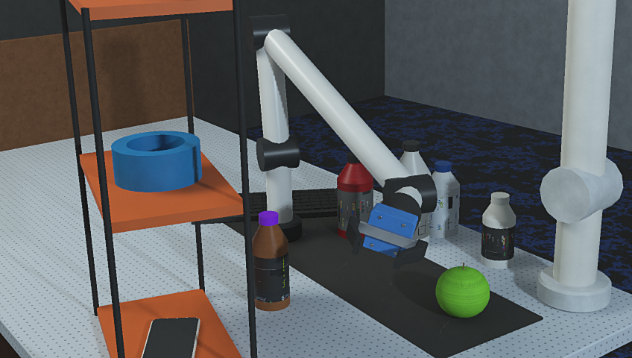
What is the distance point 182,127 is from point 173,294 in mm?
1048

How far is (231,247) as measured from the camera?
62.94 inches

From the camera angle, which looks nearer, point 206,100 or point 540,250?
point 540,250

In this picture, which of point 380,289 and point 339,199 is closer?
point 380,289

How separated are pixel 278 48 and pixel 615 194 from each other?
0.60 m

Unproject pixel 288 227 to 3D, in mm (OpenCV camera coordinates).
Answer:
(-49, 88, 1600)

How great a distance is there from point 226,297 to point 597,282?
576 mm

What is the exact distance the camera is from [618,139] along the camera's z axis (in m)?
4.84

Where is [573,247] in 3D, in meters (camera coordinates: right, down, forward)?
(0.386, 0.103, 1.324)

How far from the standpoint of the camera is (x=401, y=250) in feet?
4.00

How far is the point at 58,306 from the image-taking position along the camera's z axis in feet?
4.57

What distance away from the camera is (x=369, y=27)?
232.01 inches

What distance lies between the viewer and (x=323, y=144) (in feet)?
16.57

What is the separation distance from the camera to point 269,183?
159.4cm

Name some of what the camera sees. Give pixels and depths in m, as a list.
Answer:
- bottle [270,264]: 1.336 m

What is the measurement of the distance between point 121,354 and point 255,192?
2.578ft

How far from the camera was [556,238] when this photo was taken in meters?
1.35

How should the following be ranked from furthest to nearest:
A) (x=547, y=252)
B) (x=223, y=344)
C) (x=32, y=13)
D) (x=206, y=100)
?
(x=206, y=100), (x=32, y=13), (x=547, y=252), (x=223, y=344)
